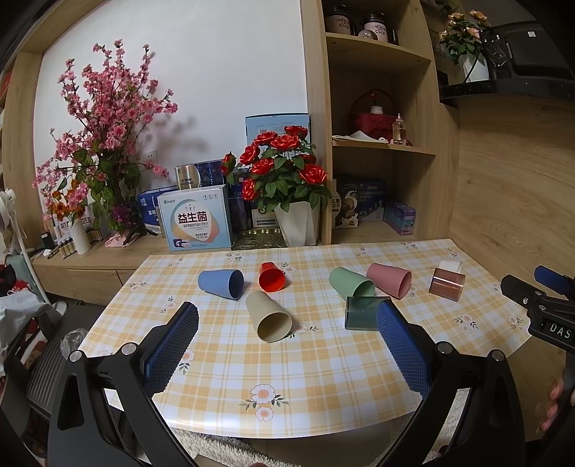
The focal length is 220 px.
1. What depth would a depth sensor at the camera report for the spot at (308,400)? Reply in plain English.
The distance from the camera to the spot at (308,400) is 27.6 centimetres.
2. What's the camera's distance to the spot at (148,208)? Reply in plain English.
The picture puts the spot at (148,208) at a depth of 95.0 centimetres.
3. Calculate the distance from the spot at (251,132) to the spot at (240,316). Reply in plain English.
The distance separating the spot at (251,132) and the spot at (240,316) is roughly 73.3 centimetres.
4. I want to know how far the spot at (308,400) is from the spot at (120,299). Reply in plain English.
The distance separating the spot at (308,400) and the spot at (120,299) is roughly 56.7 centimetres.
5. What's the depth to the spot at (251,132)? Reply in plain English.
The distance from the camera to the spot at (251,132) is 84.8 centimetres.
